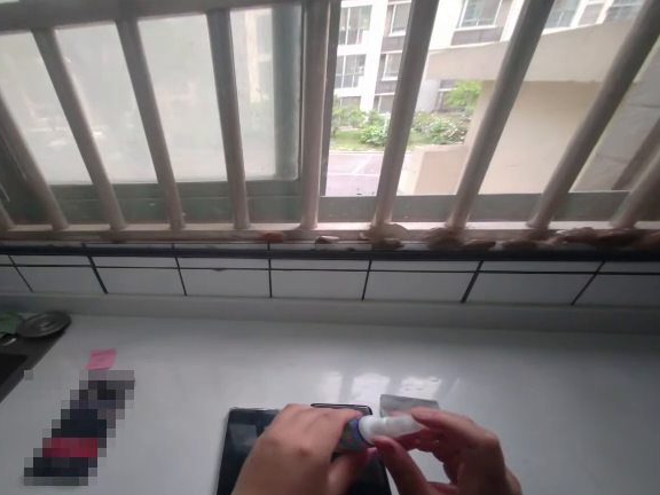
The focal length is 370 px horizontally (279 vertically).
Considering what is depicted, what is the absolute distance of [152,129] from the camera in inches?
17.44

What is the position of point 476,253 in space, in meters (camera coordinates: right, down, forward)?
(0.197, 0.013, 0.587)

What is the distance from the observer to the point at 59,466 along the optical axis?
327mm

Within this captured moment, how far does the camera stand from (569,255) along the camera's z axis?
23.66 inches

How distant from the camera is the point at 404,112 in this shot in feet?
1.514

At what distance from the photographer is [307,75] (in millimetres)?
435

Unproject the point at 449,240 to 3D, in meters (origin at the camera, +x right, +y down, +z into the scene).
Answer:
(0.157, -0.011, 0.571)

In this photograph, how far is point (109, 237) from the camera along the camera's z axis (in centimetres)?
53.1

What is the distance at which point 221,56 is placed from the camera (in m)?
0.409

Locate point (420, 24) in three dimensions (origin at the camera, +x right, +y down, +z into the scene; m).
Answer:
(0.082, -0.295, 0.422)

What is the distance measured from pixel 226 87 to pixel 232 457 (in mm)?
566

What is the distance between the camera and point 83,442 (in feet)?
1.132

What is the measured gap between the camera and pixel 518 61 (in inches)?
17.55
